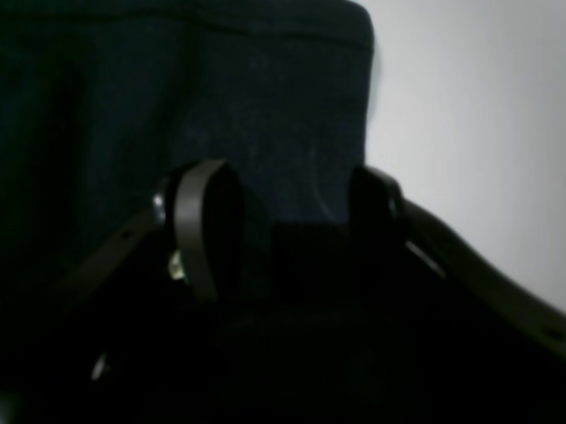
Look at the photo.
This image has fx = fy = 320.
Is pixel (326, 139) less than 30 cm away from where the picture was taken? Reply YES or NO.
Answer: YES
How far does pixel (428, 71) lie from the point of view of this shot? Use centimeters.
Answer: 13.7 cm
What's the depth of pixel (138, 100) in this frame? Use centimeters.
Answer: 11.5 cm
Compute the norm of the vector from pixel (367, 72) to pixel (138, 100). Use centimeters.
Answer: 8.5 cm
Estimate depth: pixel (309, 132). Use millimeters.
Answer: 115 mm
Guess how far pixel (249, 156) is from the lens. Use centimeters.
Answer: 11.3 cm
